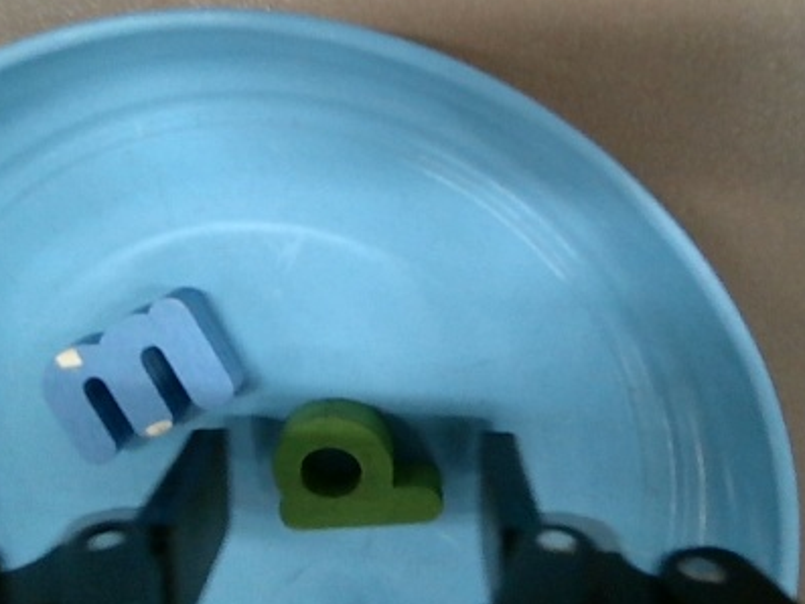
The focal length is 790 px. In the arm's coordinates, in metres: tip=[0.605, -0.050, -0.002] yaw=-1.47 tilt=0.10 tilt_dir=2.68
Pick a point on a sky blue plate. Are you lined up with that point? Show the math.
Sky blue plate: pixel (414, 175)
Where the gripper would land: (350, 500)
Error right in the image ≈ 0.014 m
Error up in the image ≈ 0.069 m
Image right, in the arm's axes = (cos(yaw), sin(yaw)) = (cos(-1.47), sin(-1.47)) = (0.101, -0.995)
Image up, in the arm's axes = (-sin(yaw), cos(yaw)) = (0.995, 0.101)
Move = error right × image right + error up × image up = 0.014 × (0.101, -0.995) + 0.069 × (0.995, 0.101) = (0.070, -0.007) m
Goal = tip + move = (0.605, -0.050) + (0.070, -0.007) = (0.675, -0.057) m
Length of the move = √(0.070² + (-0.007)²) = 0.070 m
Lined up (within 0.02 m)? 0.070 ≥ 0.02, so no
